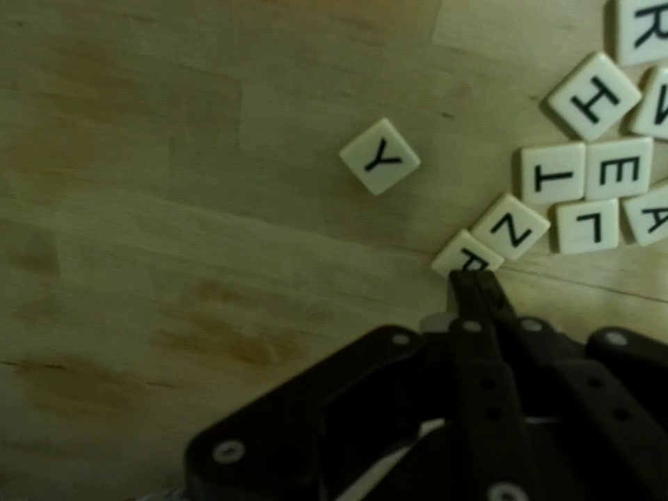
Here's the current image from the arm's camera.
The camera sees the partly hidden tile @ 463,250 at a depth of 17.1 centimeters.
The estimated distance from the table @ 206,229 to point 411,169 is 7.7 centimeters.
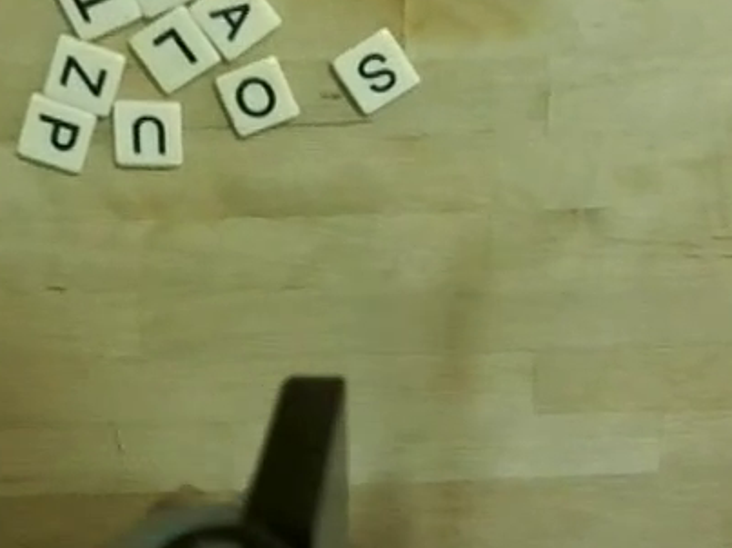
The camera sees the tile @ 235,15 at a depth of 36.9 centimeters.
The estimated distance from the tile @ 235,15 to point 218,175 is 4.8 centimeters.
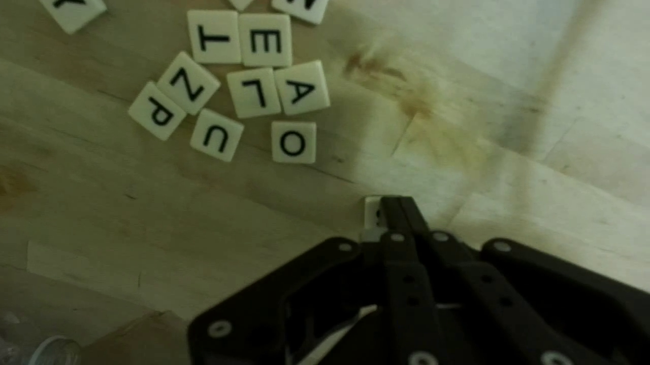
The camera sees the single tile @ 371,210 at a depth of 17.7 centimeters.
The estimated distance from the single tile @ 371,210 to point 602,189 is 10.3 centimeters.
